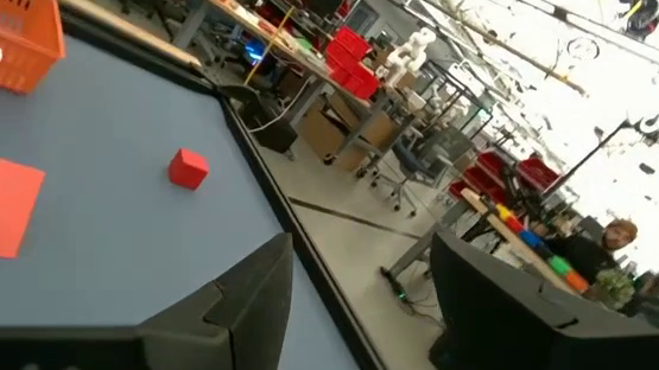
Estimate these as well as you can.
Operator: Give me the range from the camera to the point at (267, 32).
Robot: 2.28m
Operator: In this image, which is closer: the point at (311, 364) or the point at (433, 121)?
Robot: the point at (311, 364)
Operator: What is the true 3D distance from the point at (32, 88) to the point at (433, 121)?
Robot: 4.01m
